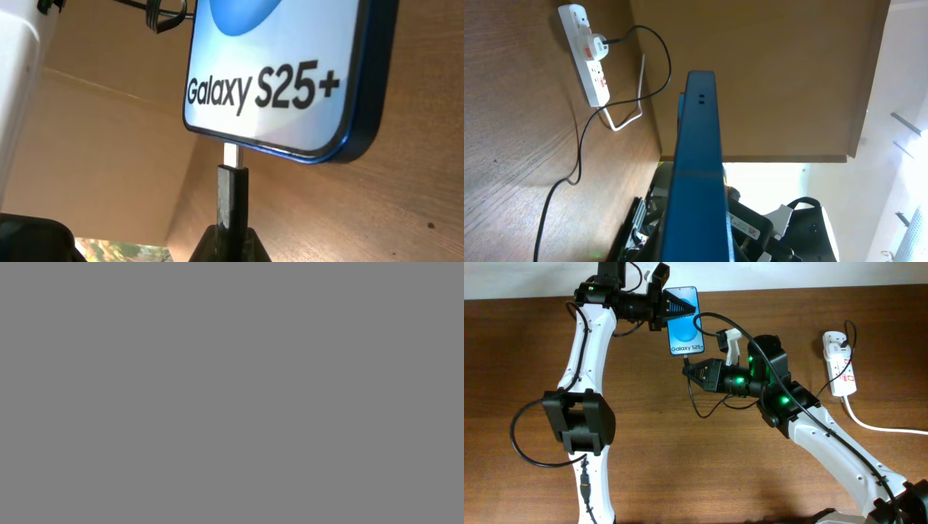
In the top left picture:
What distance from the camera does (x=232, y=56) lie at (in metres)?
0.084

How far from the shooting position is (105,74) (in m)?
0.739

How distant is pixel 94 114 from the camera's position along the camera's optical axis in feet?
2.453

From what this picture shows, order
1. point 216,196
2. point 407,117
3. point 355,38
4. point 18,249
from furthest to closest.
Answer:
point 216,196, point 407,117, point 18,249, point 355,38

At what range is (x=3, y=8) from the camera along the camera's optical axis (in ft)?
0.539

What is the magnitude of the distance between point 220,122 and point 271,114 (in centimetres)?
2.1

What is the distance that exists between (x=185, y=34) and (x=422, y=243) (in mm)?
702

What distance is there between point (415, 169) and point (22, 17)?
1.170 feet

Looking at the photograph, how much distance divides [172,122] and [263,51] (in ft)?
2.563

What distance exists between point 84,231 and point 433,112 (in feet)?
2.693

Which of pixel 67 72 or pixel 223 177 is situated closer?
pixel 223 177

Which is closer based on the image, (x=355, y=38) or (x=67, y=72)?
(x=355, y=38)

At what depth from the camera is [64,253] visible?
258 millimetres

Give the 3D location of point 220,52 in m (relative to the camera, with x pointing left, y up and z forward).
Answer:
(0.004, 0.023, 0.090)

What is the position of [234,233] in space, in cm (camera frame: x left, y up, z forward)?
(-0.1, -2.8, 8.2)

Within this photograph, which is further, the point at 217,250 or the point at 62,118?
the point at 62,118

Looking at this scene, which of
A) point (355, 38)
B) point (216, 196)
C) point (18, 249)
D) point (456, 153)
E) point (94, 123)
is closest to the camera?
point (355, 38)

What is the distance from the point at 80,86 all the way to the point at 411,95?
2.252ft

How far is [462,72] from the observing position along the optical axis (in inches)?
11.64

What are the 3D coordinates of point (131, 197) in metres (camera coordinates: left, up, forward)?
(0.274, -0.180, 0.826)

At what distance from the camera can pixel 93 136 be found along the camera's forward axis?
756 millimetres

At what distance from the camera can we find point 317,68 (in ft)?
0.198

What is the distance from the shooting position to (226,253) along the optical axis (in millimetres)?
75
